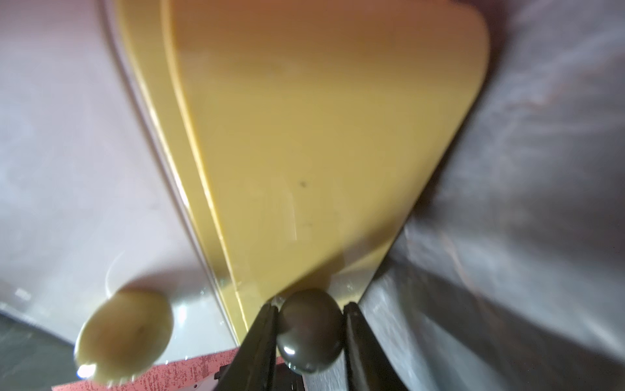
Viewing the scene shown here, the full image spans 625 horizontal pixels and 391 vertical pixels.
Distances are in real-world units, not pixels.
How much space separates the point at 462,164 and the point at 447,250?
0.023 m

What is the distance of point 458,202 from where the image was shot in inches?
2.25

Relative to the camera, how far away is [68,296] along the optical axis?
0.083 meters

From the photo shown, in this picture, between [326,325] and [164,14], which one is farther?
[326,325]

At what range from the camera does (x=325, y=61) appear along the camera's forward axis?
0.133ft

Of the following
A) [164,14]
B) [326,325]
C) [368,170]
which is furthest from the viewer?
[326,325]

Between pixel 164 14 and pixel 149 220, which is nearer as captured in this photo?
pixel 164 14

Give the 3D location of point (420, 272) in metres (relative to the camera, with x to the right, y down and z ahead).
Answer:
(0.037, 0.025, 0.073)

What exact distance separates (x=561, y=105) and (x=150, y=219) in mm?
94

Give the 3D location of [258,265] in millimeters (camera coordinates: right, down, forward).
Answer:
(-18, 24, 76)

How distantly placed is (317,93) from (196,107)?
23 mm

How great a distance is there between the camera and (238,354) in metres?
0.067

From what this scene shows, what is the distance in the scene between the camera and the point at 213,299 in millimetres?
102

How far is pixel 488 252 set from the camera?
0.050m

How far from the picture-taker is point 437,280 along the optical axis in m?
0.066

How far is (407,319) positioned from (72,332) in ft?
0.487

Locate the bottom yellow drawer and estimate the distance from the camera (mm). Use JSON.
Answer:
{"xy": [305, 135], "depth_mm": 48}

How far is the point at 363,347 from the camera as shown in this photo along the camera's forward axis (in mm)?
68
